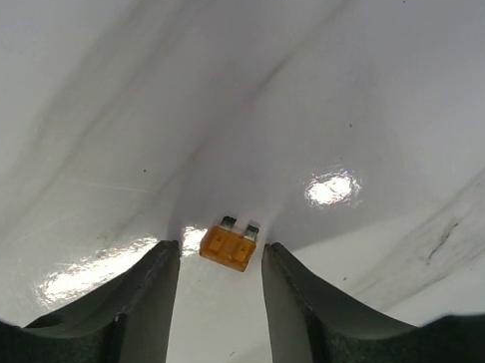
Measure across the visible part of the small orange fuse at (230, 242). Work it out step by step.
Actual size ≈ 1.8 cm
Edge pixels: (208, 233), (253, 251)
Size in pixels = √((253 − 208)² + (251 − 233)²) = 48 px
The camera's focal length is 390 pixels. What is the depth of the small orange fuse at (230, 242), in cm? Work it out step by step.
Depth = focal length × actual size / size in pixels = 390 × 1.8 / 48 = 14.6 cm
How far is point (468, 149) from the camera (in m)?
0.13
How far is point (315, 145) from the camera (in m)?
0.13
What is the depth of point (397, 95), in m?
0.13
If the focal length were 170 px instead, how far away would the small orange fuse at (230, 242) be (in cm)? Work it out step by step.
Depth = focal length × actual size / size in pixels = 170 × 1.8 / 48 = 6.4 cm
